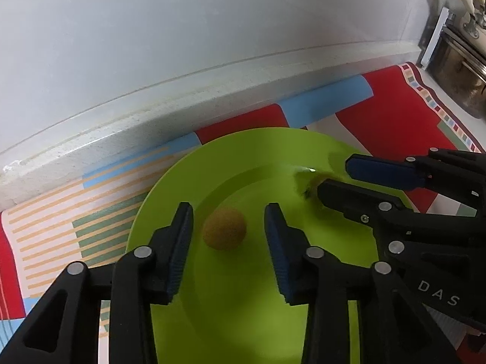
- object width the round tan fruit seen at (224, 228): 28 mm.
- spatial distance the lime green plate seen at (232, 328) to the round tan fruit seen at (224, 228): 66 mm.
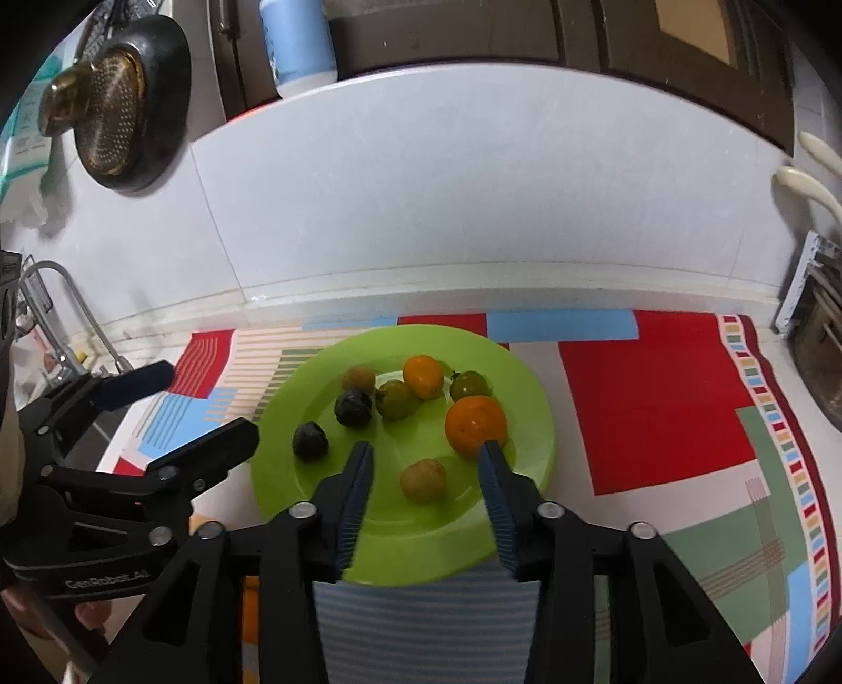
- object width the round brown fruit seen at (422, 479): 28 mm.
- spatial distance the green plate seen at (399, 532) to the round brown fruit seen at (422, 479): 37 mm.
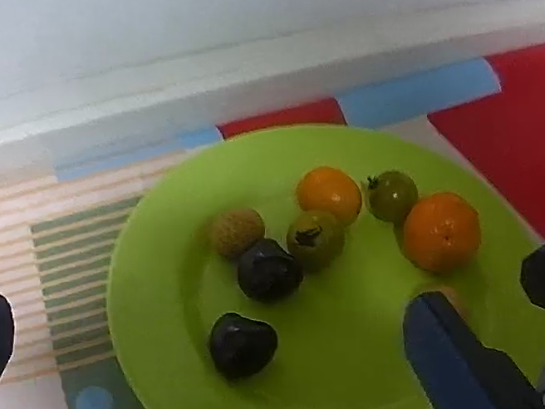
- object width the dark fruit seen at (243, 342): 28 mm.
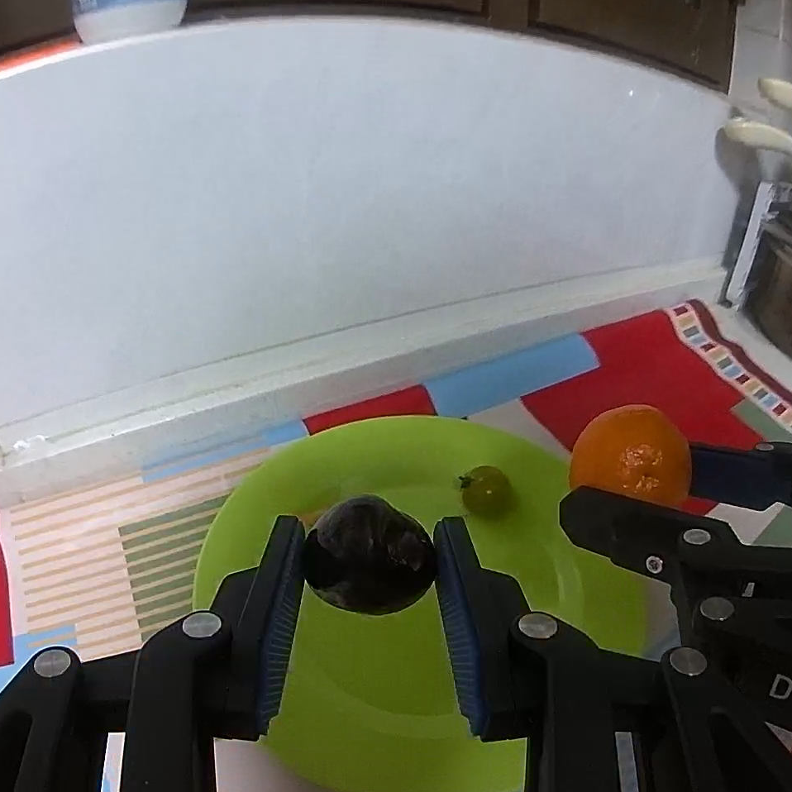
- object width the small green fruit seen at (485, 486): 28 mm.
